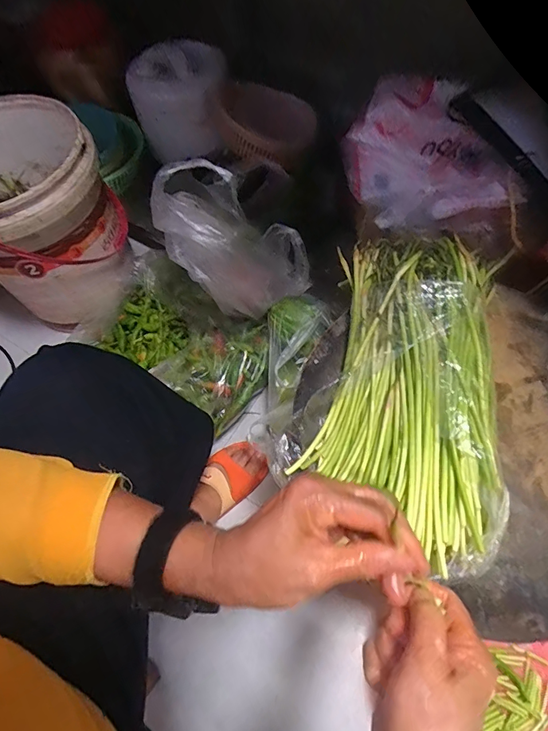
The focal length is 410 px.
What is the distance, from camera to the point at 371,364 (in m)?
0.50

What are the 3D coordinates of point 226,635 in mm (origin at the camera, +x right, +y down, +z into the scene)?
(-79, 451, 692)

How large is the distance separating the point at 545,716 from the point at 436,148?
83.3 centimetres

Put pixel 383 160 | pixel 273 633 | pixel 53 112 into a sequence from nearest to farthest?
pixel 383 160 < pixel 273 633 < pixel 53 112

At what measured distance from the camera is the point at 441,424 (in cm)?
44.5

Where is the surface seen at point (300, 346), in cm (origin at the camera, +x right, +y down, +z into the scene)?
(4.5, -3.2, 71.7)

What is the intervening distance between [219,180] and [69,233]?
29.6 centimetres

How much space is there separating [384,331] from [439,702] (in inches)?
14.29

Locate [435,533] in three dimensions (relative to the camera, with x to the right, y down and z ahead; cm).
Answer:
(16.1, 16.6, 41.1)

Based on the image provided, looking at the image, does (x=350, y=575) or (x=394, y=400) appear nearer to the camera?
(x=350, y=575)

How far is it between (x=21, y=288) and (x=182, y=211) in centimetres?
45.8

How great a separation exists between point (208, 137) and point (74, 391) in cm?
83.7

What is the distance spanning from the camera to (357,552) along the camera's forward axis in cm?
26.1

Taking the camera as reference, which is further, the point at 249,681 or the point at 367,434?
the point at 249,681

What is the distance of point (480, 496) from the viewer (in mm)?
421

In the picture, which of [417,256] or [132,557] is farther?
[417,256]

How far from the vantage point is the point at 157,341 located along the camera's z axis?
2.652 feet

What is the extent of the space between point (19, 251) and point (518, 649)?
1041 millimetres

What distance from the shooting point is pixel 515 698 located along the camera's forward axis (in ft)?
2.02

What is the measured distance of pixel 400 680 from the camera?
0.837ft

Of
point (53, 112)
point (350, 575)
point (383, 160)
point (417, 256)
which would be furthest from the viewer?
point (53, 112)

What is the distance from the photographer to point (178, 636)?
0.69 m

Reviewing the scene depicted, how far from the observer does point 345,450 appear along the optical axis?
0.48 m
